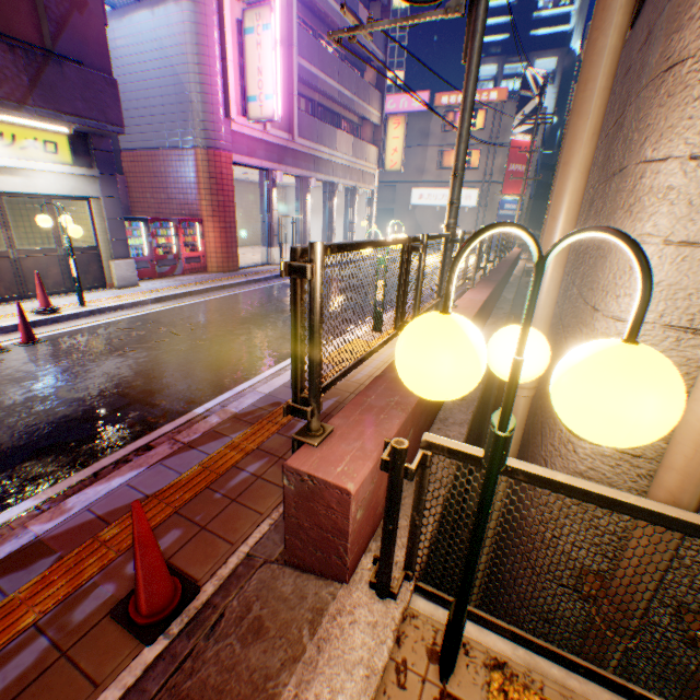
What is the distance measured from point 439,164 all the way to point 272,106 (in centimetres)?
2421

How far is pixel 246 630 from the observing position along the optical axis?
2.09m

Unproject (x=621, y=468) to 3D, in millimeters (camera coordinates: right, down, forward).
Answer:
(1661, 725, 2139)

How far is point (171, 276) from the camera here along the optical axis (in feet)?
42.9

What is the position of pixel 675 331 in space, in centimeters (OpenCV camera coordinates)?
(170, -9, 183)

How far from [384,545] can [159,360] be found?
5921 millimetres

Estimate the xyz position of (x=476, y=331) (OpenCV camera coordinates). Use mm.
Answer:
(370, -53, 1026)

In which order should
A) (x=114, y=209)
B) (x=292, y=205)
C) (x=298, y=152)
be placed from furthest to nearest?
(x=292, y=205), (x=298, y=152), (x=114, y=209)

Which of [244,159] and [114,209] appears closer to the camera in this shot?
[114,209]

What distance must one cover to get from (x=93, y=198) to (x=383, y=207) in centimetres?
2971

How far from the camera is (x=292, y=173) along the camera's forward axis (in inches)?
671

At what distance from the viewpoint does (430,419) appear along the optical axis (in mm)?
3887

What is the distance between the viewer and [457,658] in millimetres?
1962

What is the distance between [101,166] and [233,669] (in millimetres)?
12181

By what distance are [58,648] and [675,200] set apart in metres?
4.14

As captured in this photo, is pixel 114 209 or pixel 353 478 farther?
pixel 114 209

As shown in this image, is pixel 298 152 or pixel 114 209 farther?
pixel 298 152

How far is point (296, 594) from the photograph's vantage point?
7.43 feet

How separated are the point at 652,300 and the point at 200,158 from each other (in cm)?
1490

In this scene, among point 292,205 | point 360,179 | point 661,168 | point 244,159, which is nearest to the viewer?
point 661,168

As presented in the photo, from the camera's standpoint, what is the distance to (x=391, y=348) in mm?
7094

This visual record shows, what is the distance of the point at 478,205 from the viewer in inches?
1234

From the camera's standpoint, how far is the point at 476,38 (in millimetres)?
4969
